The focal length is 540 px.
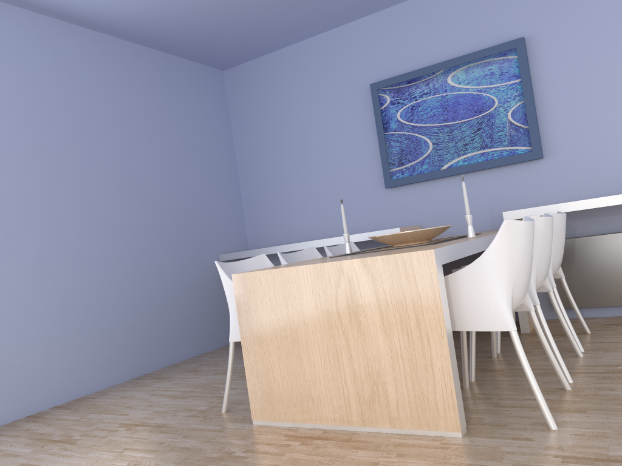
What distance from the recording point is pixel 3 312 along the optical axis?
10.9ft

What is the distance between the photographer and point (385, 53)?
15.0 ft

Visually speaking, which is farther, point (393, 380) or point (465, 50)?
point (465, 50)

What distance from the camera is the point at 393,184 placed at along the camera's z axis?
14.9 feet

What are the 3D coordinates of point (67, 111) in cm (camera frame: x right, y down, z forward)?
(-176, -87, 389)

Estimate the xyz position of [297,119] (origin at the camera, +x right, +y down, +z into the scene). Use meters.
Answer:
(-0.12, -1.07, 5.07)

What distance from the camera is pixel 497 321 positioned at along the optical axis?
2089 millimetres

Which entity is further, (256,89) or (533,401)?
(256,89)

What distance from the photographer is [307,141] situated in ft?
16.5

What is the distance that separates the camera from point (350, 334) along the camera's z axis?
2.25 m

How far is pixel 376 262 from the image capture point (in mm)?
2172

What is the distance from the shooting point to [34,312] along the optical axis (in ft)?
11.4

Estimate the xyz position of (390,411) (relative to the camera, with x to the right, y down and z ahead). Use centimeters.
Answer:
(32, 72, 218)

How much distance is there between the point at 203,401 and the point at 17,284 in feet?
4.70

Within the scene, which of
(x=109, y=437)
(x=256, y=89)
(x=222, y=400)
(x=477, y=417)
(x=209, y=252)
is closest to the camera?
(x=477, y=417)

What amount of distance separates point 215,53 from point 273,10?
0.93 meters

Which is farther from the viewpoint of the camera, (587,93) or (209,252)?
(209,252)

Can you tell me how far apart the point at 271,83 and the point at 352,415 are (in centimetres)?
372

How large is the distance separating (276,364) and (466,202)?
135 centimetres

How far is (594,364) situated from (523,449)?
3.64ft

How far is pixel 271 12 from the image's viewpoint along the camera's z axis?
14.1ft

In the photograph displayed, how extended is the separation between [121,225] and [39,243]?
0.68 m

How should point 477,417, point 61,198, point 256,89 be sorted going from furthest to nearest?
point 256,89, point 61,198, point 477,417
